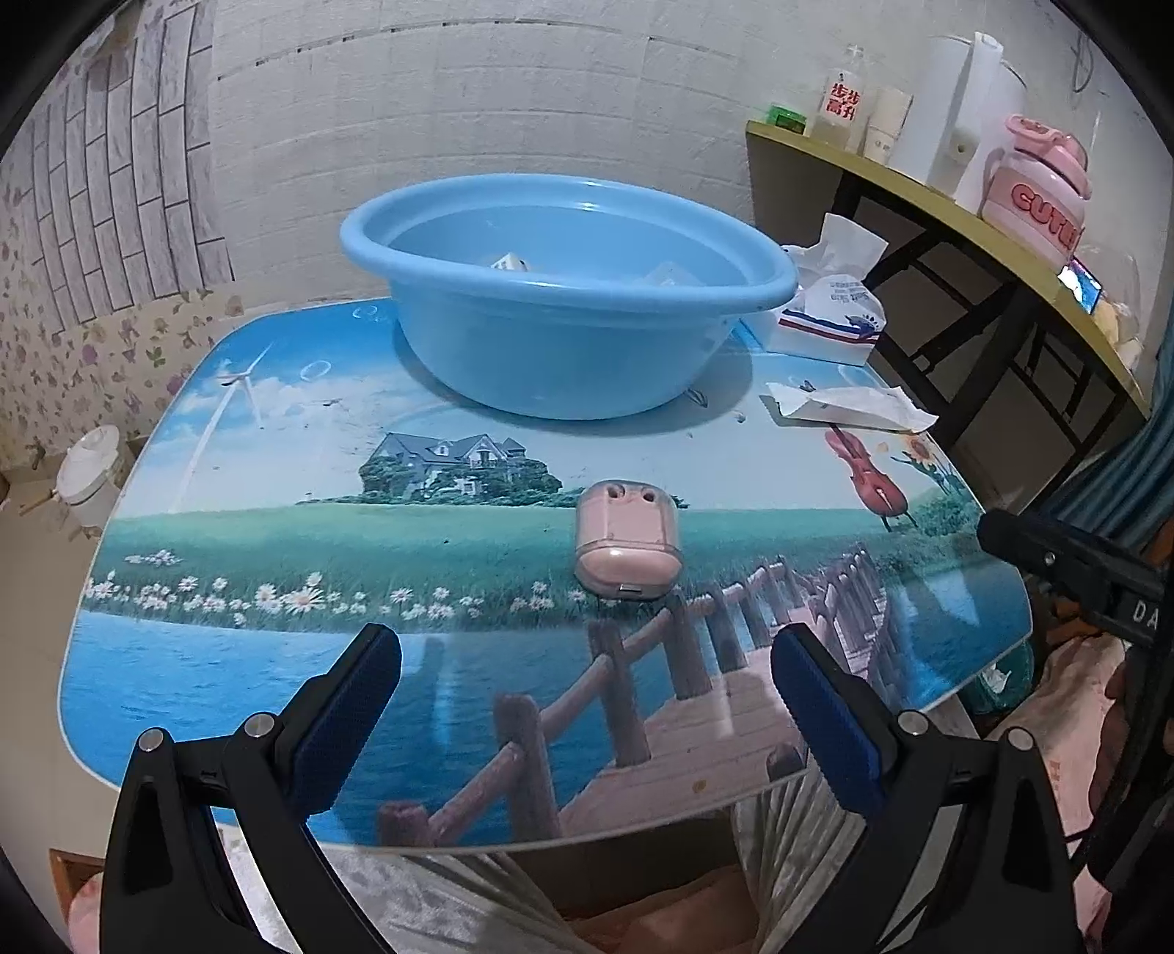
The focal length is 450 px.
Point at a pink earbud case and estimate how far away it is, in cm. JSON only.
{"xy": [628, 544], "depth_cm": 15.5}
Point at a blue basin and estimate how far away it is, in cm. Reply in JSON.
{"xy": [566, 294], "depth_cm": 13.4}
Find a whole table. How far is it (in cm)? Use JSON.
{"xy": [221, 661], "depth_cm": 12.4}
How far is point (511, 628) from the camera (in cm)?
15.7
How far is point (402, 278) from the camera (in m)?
0.140
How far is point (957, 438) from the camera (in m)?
0.432
